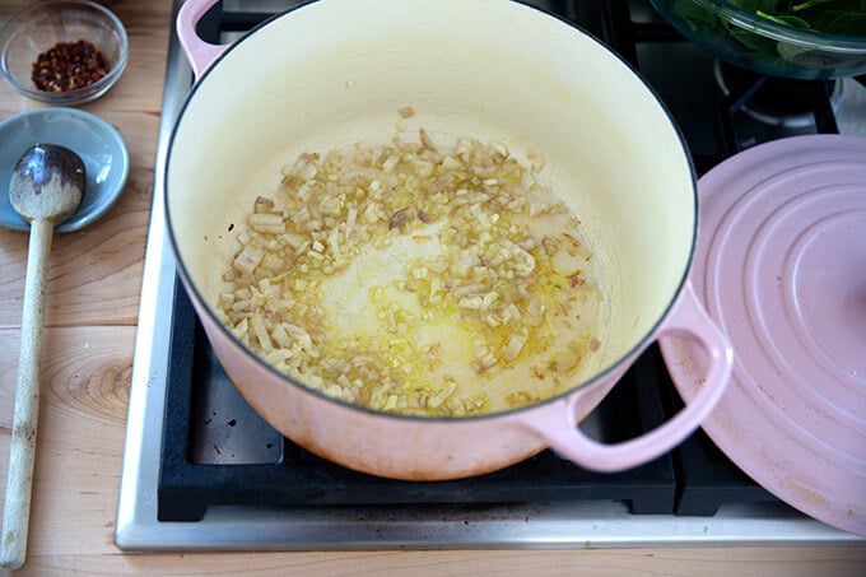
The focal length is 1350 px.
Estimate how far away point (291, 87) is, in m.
0.88
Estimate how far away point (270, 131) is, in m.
0.90
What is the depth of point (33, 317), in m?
0.84
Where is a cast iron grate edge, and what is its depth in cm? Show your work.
Pixel: (372, 489)
Edge pixels: (162, 451), (674, 478)
Apparent size = sqrt((674 - 162)^2 + (478 - 451)^2) = 513 px
True size ≈ 30.1 cm
Distance = focal length * true size / apparent size = 1350 * 30.1 / 513 = 79.2 cm
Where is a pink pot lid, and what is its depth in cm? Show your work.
Pixel: (787, 319)
Edge pixels: (776, 143), (802, 510)
Apparent size = sqrt((802 - 776)^2 + (510 - 143)^2) = 368 px
True size ≈ 22.7 cm
Distance = focal length * true size / apparent size = 1350 * 22.7 / 368 = 83.3 cm
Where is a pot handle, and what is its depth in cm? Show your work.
Pixel: (665, 433)
Edge pixels: (568, 459), (726, 336)
Apparent size = sqrt((726 - 568)^2 + (459 - 336)^2) = 200 px
True size ≈ 10.0 cm
Distance = focal length * true size / apparent size = 1350 * 10.0 / 200 = 67.5 cm
